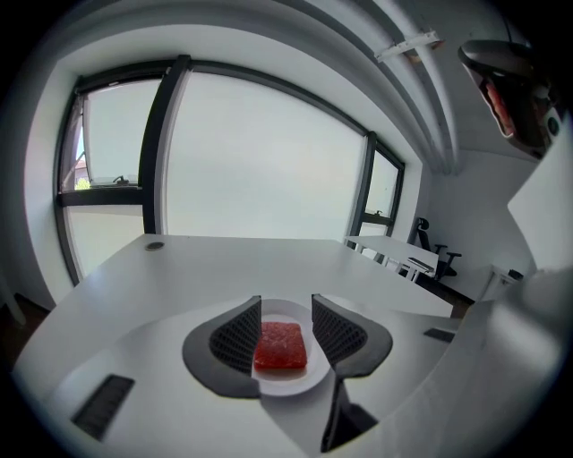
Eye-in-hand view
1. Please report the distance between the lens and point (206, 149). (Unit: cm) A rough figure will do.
65 centimetres
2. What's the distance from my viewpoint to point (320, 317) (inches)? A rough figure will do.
3 inches
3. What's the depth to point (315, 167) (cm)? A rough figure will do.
98 centimetres
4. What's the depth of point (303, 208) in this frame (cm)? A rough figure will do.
105 centimetres
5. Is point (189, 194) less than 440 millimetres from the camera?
no
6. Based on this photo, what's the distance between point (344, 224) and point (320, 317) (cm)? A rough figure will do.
135 centimetres
